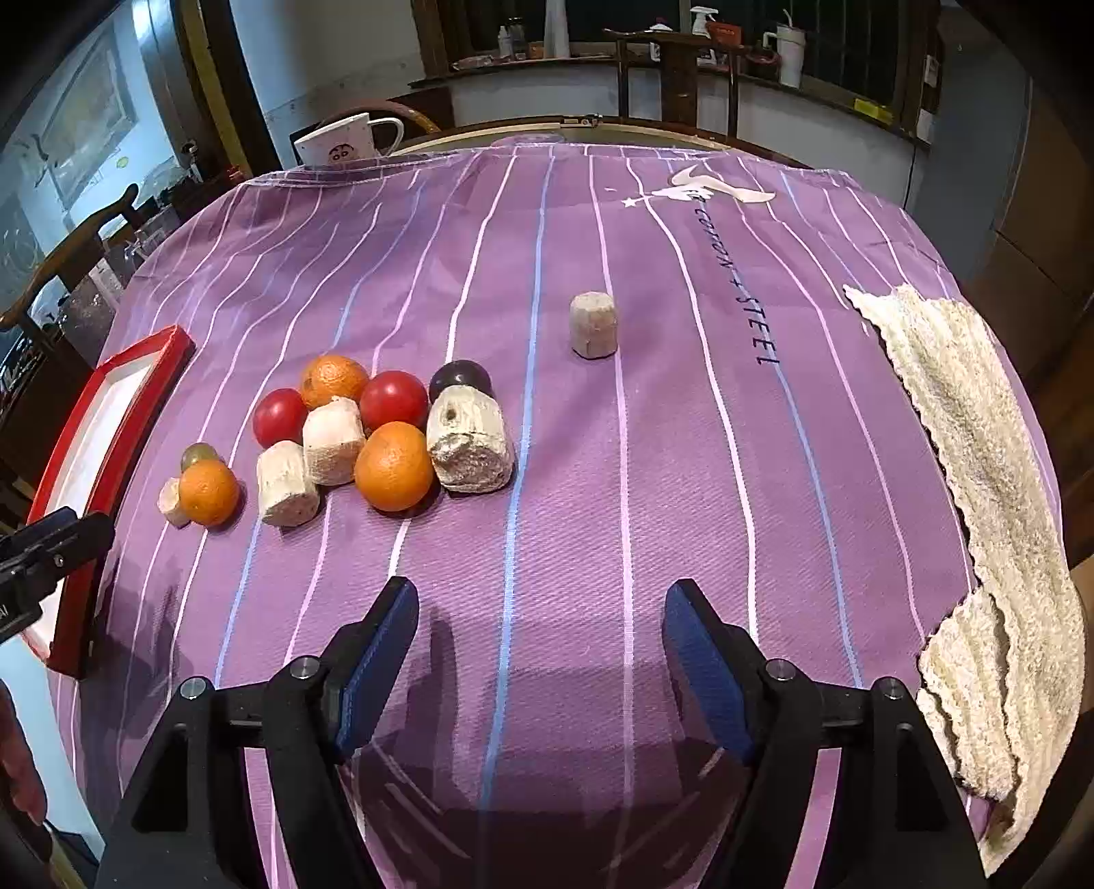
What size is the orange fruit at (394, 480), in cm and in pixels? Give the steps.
Actual size ≈ 3.3 cm
Edges: (381, 425), (402, 510)
Size in pixels = √((402 - 381)² + (510 - 425)²) = 88 px
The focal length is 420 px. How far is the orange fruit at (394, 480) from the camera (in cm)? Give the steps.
Distance from the camera = focal length × actual size / size in pixels = 420 × 3.3 / 88 = 15.8 cm
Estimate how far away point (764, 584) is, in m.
0.14
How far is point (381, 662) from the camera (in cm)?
8.3
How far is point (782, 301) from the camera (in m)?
0.21
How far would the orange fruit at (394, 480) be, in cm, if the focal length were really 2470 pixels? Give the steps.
Distance from the camera = focal length × actual size / size in pixels = 2470 × 3.3 / 88 = 92.6 cm
